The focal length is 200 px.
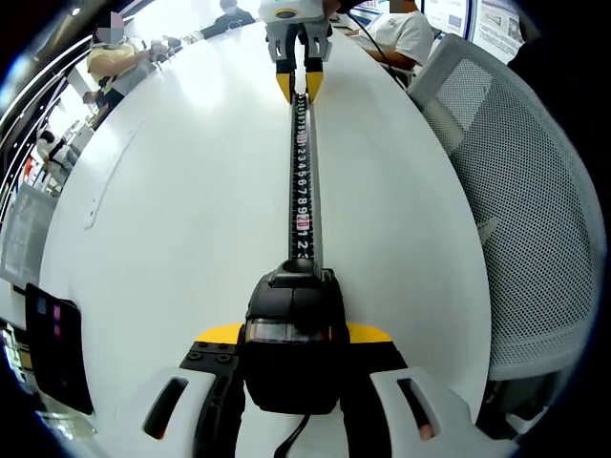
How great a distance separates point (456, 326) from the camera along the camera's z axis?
0.133 m

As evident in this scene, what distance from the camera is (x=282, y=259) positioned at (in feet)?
0.581

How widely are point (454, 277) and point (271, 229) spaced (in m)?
0.187

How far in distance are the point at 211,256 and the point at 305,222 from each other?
0.098 m

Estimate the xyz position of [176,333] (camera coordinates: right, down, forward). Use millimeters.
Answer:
(-122, 98, 152)

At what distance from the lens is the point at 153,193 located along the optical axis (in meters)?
0.226

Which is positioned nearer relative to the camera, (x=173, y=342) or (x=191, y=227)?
(x=173, y=342)

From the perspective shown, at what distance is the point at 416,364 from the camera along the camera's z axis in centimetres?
12.9

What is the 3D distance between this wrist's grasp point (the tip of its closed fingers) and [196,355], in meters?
0.068

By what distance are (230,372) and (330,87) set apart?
37.4 cm

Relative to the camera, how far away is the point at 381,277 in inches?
6.35

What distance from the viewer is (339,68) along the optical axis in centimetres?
30.4

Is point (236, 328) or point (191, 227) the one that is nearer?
point (236, 328)

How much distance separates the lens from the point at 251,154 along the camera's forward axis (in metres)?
0.227

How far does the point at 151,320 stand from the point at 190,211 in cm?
13.3

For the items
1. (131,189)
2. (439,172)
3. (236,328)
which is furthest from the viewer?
(131,189)

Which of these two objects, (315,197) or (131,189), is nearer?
(315,197)

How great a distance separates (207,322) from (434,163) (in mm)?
300

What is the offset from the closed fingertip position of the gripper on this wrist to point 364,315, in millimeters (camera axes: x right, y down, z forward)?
(49, 10, 36)

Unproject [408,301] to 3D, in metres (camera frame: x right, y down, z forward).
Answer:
(0.093, 0.059, 0.151)

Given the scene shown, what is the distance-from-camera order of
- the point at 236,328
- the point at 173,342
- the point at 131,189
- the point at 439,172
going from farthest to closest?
the point at 131,189, the point at 439,172, the point at 173,342, the point at 236,328

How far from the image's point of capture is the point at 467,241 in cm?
15.9

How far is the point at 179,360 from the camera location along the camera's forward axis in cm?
14.2

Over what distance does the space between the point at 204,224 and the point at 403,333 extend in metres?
0.221

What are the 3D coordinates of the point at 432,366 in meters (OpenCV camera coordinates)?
(0.122, 0.123, 0.125)

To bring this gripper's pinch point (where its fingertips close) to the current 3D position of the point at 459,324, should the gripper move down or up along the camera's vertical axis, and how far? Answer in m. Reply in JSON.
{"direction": "down", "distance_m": 0.029}

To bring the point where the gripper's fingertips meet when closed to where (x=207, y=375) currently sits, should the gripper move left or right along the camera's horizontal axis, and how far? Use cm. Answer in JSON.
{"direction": "left", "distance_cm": 3.9}
